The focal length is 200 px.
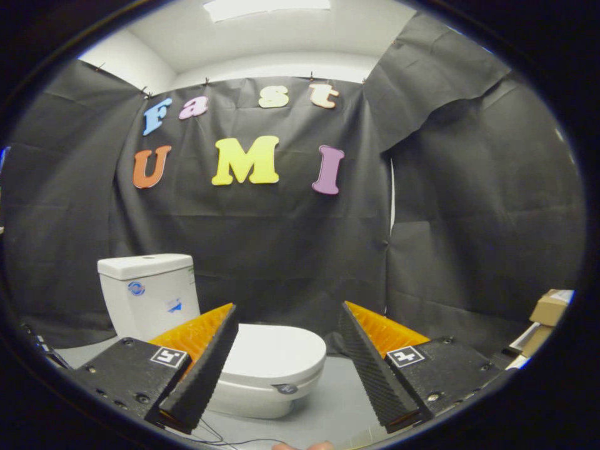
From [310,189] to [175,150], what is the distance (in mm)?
947

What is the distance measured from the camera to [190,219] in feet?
3.61

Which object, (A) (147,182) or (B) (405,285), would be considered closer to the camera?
(B) (405,285)

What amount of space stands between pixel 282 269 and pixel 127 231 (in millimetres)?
1148

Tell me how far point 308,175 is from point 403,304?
0.92 metres

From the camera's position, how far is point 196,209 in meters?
1.10

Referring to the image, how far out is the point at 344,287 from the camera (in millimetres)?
1122

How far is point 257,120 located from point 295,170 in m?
0.48

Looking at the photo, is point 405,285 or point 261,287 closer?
point 405,285

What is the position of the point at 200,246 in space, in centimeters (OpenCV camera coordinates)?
(-59.8, 14.9, 111.0)

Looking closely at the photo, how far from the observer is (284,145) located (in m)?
1.10

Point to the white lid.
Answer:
(276,352)

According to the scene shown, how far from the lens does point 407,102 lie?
0.72 m

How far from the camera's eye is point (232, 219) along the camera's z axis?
43.96 inches

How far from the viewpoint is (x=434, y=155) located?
0.65m

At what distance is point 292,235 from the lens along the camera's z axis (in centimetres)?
114.5

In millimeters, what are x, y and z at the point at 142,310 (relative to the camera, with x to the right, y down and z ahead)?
(-427, 268, 367)
